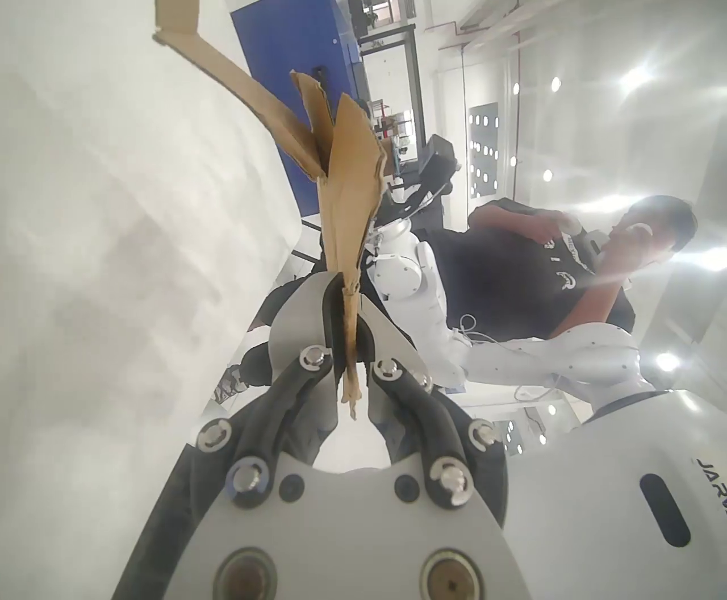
Question: Please compute the straight-line distance between the spot at pixel 447,30 and the spot at pixel 642,174. (Unit: metres)
Answer: 4.80 m

Question: Please compute the straight-line distance between the spot at pixel 247,216 and the spot at pixel 611,112. (Unit: metres)
Answer: 6.39 m

Question: Please compute the straight-line distance between the spot at pixel 556,151 and the spot at pixel 274,596. (Unit: metres)
Answer: 7.16 m

Question: What distance separates the spot at pixel 556,151 from the camera in metres?
Answer: 5.14 m

Question: Say which is more distant from the camera: the spot at pixel 247,216 or the spot at pixel 611,112.
Answer: the spot at pixel 611,112

